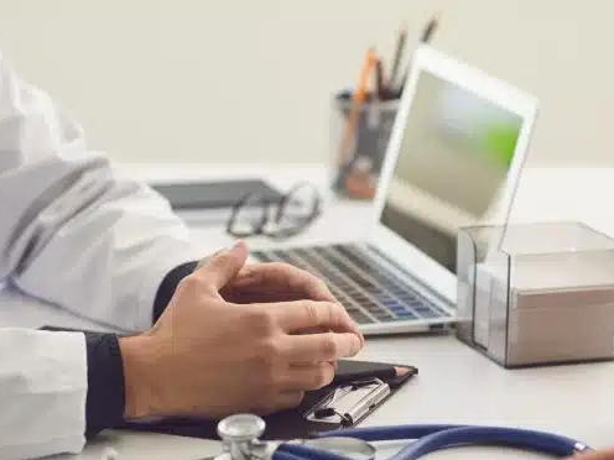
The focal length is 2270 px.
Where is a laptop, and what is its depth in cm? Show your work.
Location: (427, 197)
Edge pixels: (358, 323), (494, 78)
Apparent span = √((494 - 358)² + (323 - 78)²) = 280 px
True span ≈ 22.6 cm
Distance from the camera = focal length · true span / apparent span = 2270 · 22.6 / 280 = 183.2 cm
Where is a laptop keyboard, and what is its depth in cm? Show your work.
Location: (360, 283)
Edge pixels: (256, 251), (447, 315)
Apparent span = √((447 - 256)² + (315 - 251)²) = 201 px
True span ≈ 16.2 cm
Distance from the camera = focal length · true span / apparent span = 2270 · 16.2 / 201 = 183.0 cm
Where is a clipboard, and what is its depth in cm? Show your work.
Location: (313, 406)
Edge pixels: (120, 428), (415, 374)
Apparent span = √((415 - 120)² + (428 - 374)²) = 300 px
True span ≈ 20.5 cm
Distance from the camera = focal length · true span / apparent span = 2270 · 20.5 / 300 = 155.1 cm
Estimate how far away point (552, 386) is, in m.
1.603
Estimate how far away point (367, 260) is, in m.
1.915
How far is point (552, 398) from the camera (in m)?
1.579
